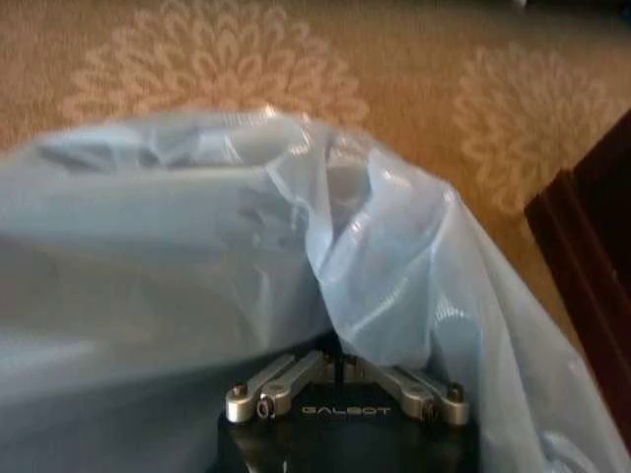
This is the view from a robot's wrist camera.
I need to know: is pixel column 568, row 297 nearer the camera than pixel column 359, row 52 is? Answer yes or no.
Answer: Yes.
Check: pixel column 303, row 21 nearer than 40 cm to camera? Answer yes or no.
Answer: No.
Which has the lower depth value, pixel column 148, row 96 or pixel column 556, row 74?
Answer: Pixel column 148, row 96.
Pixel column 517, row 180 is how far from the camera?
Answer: About 52.7 cm.
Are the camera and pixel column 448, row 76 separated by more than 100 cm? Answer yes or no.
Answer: No.
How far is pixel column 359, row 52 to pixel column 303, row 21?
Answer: About 11.6 cm.
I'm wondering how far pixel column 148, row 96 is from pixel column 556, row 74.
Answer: About 78.5 cm.
